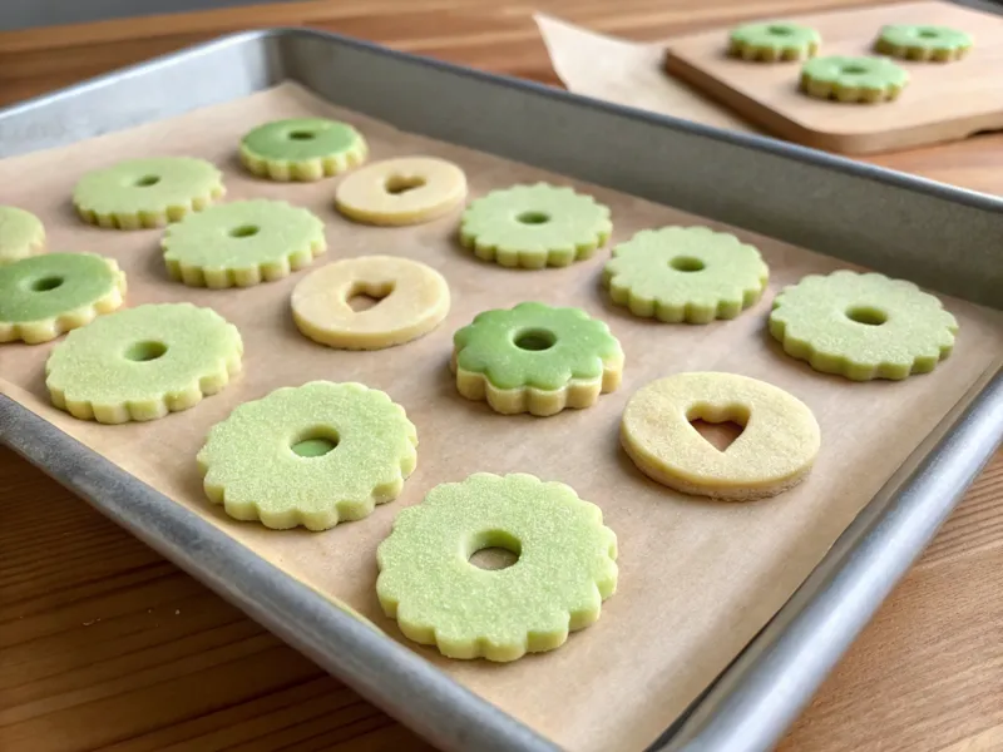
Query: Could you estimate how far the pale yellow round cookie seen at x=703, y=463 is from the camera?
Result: 42.7 cm.
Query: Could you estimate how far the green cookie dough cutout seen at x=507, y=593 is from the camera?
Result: 38.4 cm.
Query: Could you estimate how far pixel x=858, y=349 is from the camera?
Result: 47.6 cm.
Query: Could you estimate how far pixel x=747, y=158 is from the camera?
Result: 55.0 cm.
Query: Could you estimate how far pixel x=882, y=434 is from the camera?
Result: 44.9 cm.
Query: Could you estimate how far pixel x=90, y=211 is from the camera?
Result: 58.0 cm.
